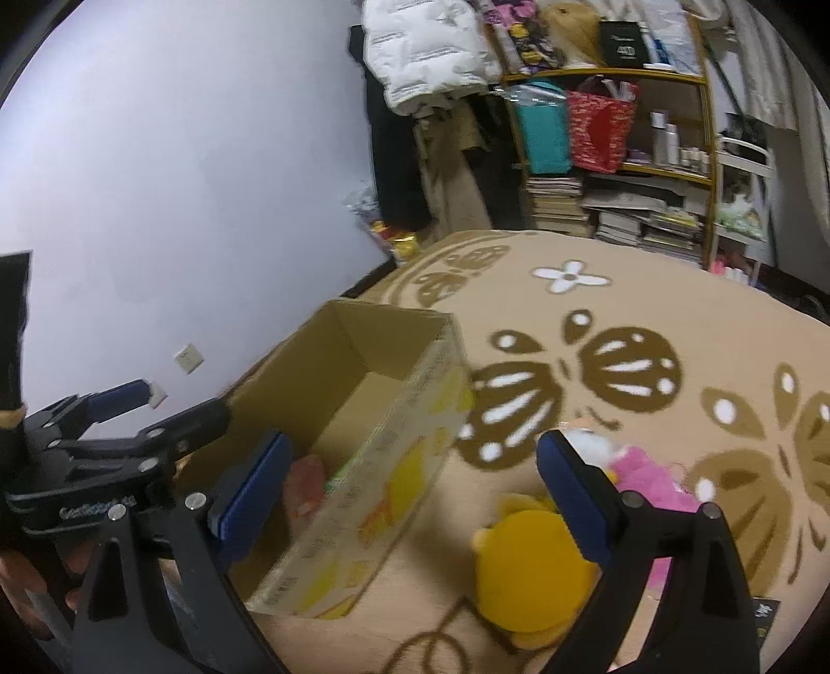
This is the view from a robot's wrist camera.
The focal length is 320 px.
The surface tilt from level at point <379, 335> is 87°.
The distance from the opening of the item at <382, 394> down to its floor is 10.8 cm.
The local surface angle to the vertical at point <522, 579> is 84°.
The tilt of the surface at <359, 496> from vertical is 2°.
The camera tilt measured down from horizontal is 39°.
